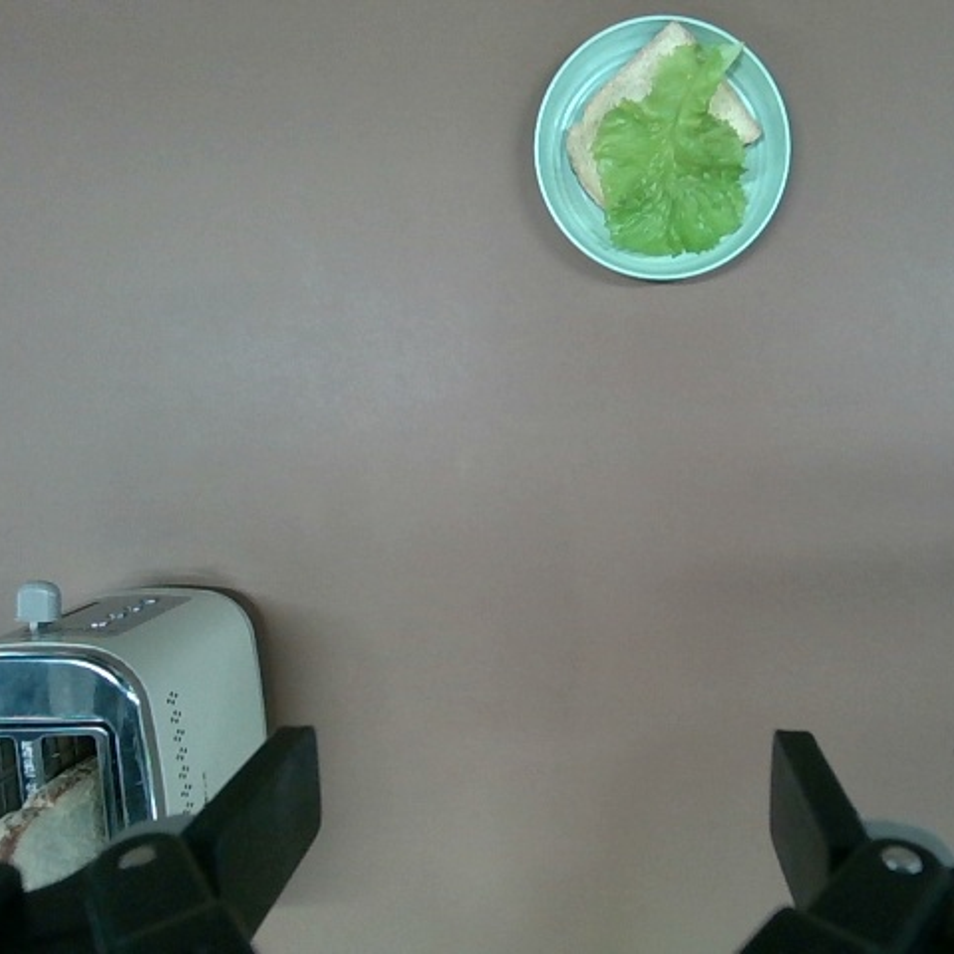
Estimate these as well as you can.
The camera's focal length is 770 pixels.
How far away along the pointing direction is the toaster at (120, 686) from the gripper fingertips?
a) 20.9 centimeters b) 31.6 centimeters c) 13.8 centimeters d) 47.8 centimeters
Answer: b
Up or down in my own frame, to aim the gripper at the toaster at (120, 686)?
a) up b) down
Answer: b
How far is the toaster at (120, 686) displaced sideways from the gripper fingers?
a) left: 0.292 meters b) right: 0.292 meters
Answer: a
